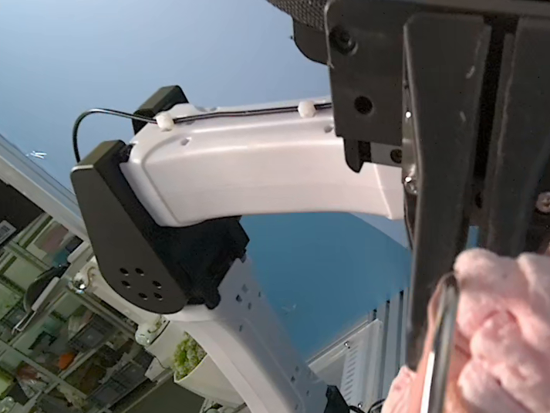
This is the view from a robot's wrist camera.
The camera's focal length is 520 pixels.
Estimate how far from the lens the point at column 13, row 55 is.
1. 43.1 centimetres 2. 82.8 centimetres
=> 2.
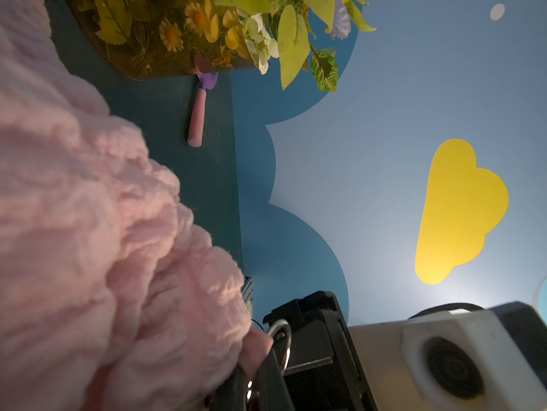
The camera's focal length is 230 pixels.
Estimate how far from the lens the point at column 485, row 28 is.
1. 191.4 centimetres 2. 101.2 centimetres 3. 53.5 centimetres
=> 3.
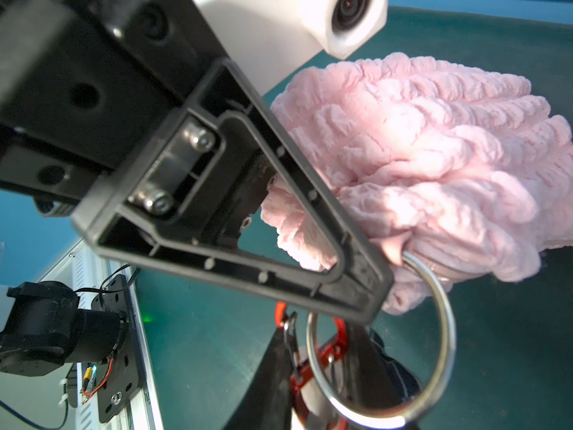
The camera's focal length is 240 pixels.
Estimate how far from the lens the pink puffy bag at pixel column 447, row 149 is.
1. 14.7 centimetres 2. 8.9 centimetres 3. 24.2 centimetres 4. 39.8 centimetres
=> 2.
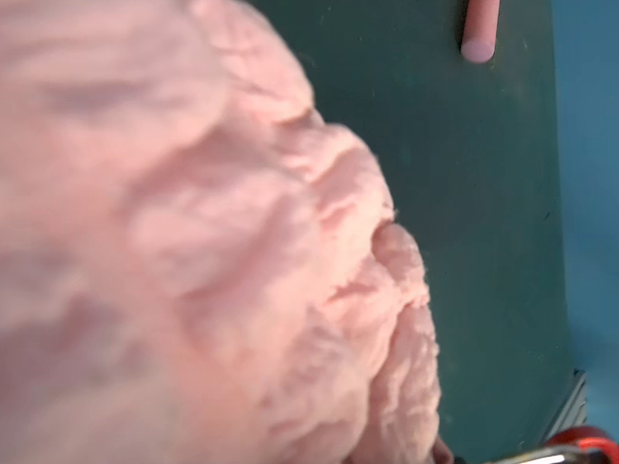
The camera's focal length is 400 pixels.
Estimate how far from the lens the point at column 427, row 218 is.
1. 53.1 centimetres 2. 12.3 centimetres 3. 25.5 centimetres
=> 3.
